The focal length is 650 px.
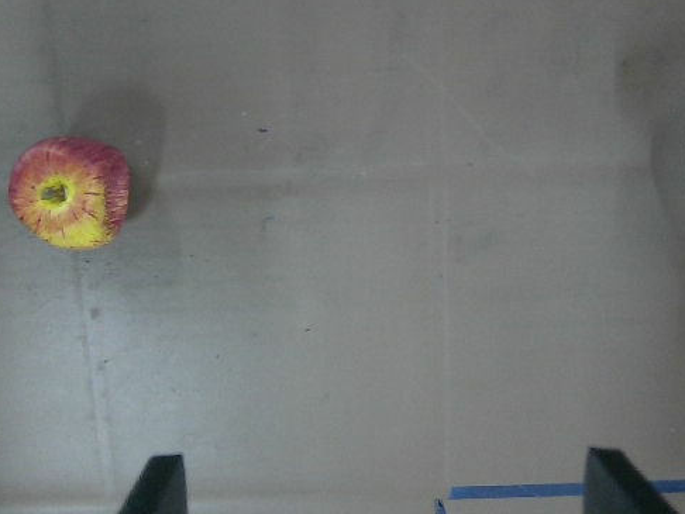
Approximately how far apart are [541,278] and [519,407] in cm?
9.5

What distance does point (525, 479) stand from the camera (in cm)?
47.9

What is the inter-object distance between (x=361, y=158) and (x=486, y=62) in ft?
0.331

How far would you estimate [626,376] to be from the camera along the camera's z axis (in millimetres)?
463

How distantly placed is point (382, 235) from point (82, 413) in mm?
246

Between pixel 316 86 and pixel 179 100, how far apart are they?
0.089 metres

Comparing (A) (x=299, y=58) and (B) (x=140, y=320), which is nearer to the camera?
(A) (x=299, y=58)

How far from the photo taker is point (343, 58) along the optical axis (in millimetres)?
416

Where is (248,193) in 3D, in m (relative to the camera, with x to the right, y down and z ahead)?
(-0.062, -0.042, 0.434)

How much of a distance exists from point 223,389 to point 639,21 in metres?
0.368

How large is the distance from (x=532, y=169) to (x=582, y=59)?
7.6cm

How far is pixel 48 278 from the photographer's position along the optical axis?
444 mm

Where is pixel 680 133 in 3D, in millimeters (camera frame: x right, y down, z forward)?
(220, -81, 427)

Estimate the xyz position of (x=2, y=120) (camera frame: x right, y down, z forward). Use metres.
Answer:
(-0.223, -0.090, 0.422)

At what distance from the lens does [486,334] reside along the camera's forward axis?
456mm

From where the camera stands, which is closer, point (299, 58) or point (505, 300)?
point (299, 58)

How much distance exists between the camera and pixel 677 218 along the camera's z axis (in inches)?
17.30

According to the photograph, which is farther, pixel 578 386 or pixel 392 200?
pixel 578 386

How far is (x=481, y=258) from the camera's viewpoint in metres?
0.444

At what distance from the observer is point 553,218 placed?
1.440 feet

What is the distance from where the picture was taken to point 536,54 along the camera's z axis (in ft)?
1.367
